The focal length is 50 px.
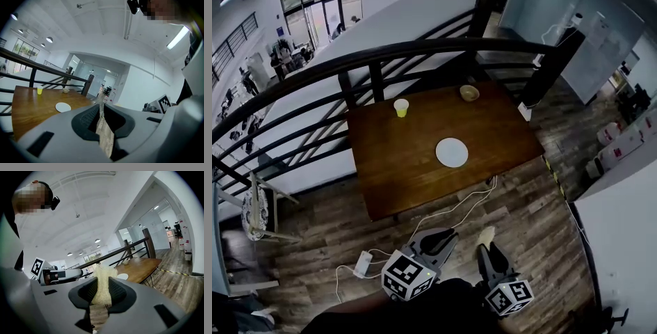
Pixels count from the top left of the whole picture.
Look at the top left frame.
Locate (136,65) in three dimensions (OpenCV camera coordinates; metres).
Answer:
(1.269, -0.594, 1.541)

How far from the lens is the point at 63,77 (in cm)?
215.5

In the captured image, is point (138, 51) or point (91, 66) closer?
point (138, 51)

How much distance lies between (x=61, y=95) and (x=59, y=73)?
1.201 feet

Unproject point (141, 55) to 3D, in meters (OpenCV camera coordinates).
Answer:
(1.624, -1.070, 1.539)

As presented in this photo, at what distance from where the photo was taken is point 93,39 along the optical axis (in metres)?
2.106

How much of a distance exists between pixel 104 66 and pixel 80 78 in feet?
8.840

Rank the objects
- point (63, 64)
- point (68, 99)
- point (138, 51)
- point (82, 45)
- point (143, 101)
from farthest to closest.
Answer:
1. point (63, 64)
2. point (82, 45)
3. point (138, 51)
4. point (143, 101)
5. point (68, 99)

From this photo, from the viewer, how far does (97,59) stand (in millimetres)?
3498

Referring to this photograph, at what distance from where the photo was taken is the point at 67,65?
2998 millimetres

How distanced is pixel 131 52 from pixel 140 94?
169.4cm

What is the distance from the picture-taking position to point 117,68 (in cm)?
336.7

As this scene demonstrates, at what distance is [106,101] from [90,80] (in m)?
2.061

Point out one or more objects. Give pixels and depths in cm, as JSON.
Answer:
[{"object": "plate", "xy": [62, 107], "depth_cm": 38.5}]

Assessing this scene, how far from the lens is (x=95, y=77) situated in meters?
3.886

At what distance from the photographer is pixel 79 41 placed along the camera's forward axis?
231.1 centimetres

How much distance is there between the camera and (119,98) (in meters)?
1.600

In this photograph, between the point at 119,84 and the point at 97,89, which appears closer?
the point at 119,84
